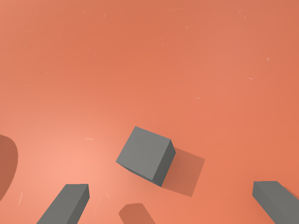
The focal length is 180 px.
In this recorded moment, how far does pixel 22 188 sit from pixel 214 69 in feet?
0.642

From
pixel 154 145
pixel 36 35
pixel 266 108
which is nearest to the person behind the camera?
pixel 154 145

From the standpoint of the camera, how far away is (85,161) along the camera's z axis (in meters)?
0.150

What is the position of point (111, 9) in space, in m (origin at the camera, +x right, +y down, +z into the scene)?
(-0.056, -0.153, 0.268)

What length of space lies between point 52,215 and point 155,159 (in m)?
0.057

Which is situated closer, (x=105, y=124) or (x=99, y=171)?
(x=99, y=171)

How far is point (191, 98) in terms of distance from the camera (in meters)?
0.155

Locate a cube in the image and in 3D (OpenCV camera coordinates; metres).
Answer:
[147,155], at (-0.001, 0.027, 0.111)

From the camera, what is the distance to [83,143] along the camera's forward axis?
0.159m

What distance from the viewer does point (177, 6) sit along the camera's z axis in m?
0.229

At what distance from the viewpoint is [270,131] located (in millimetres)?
126

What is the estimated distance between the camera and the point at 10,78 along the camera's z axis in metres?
0.241

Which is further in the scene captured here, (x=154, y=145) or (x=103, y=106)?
(x=103, y=106)

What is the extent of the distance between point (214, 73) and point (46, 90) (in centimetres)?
18.4

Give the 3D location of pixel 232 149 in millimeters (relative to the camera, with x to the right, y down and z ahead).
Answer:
(58, 26, 126)

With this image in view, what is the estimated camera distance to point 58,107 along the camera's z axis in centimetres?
19.0

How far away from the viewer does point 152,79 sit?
6.98 inches

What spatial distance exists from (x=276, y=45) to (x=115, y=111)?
0.157 metres
